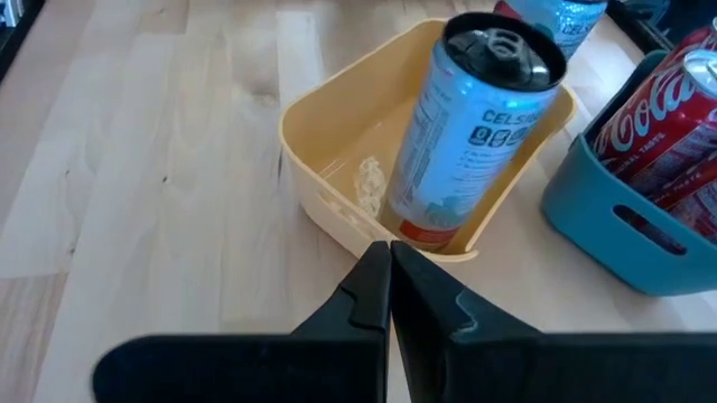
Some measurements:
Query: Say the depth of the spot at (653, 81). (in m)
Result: The spot at (653, 81) sits about 0.247 metres away.
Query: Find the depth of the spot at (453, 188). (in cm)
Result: Roughly 19.6 centimetres from the viewpoint.
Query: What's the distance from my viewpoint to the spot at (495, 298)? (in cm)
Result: Approximately 26.2 centimetres.
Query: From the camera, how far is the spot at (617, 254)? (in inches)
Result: Approximately 10.4 inches.
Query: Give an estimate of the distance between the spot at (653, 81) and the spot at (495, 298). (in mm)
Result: Best guess: 183 millimetres.
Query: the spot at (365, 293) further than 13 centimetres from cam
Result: no
